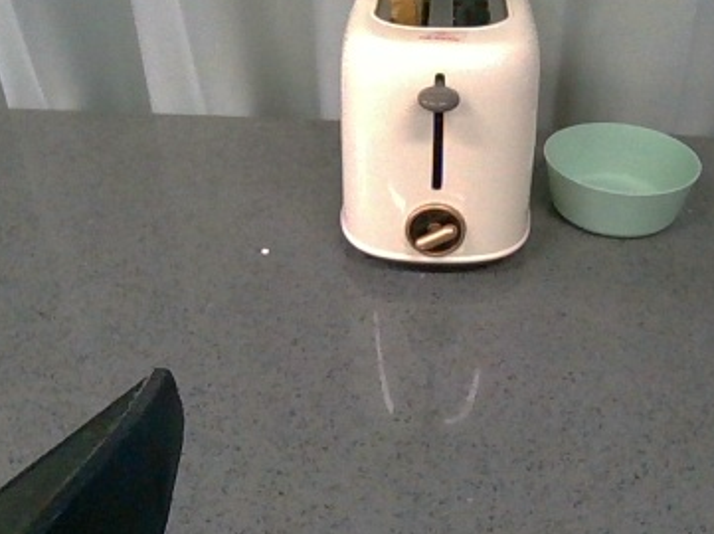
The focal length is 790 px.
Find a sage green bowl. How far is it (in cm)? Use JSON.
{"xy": [620, 177], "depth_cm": 66.8}
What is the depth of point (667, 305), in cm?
52.6
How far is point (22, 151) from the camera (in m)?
0.722
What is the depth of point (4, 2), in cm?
71.4
